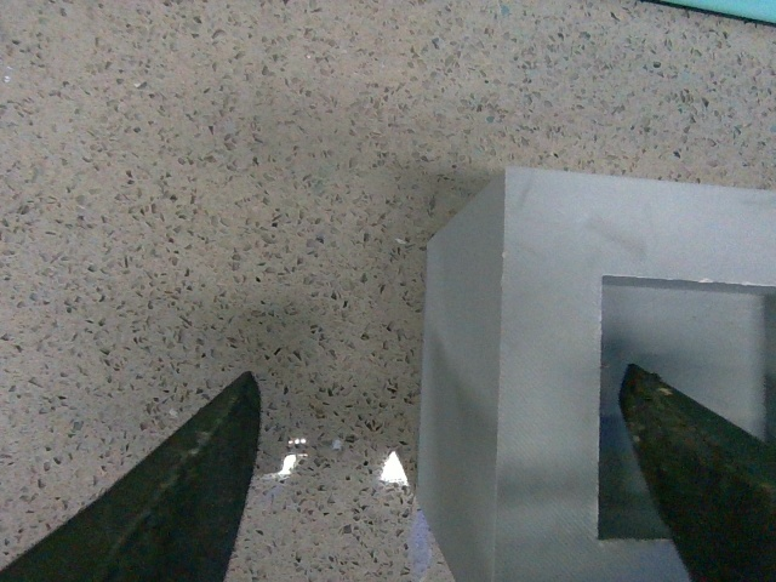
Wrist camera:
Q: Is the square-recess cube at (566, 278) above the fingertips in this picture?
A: yes
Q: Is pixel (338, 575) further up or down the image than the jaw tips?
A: down
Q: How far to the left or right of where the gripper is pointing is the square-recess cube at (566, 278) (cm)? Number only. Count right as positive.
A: 2
